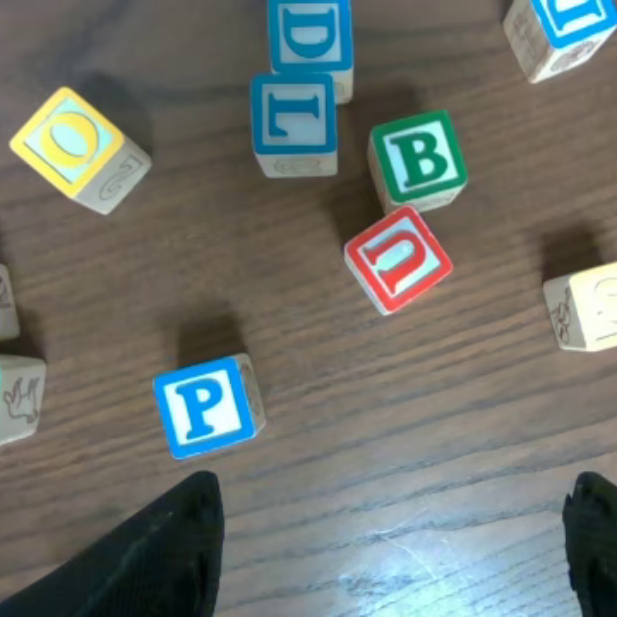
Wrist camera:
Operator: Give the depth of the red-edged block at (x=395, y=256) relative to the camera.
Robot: roughly 0.203 m
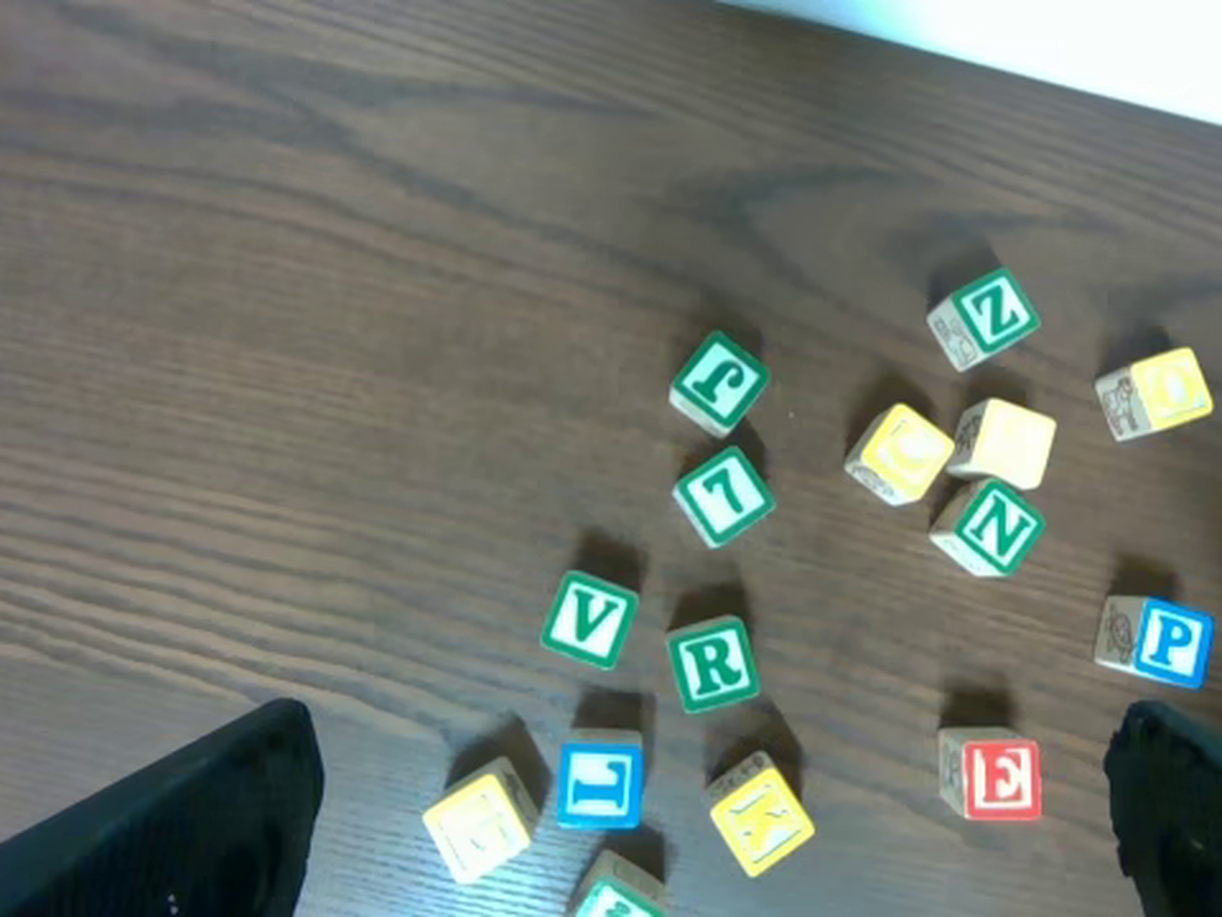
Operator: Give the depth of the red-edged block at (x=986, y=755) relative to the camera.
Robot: roughly 0.321 m
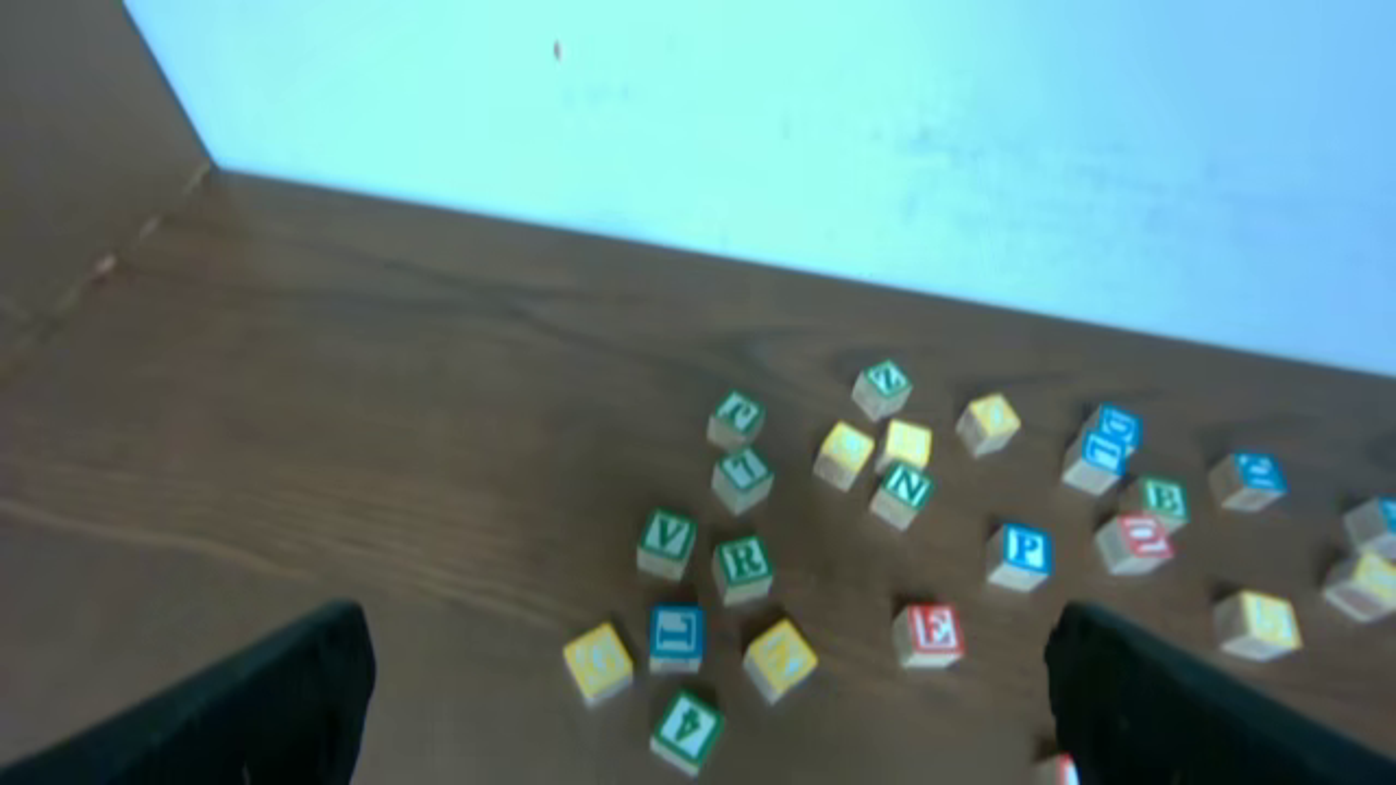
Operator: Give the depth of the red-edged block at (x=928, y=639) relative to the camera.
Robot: roughly 0.420 m
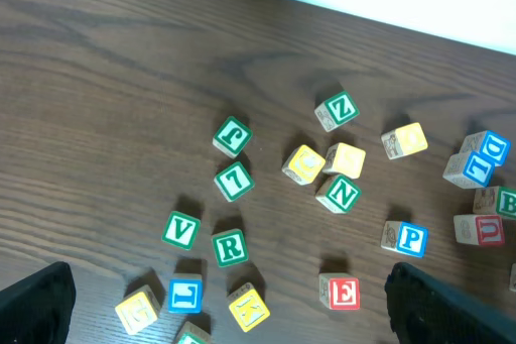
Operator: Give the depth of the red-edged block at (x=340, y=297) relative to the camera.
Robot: roughly 0.320 m
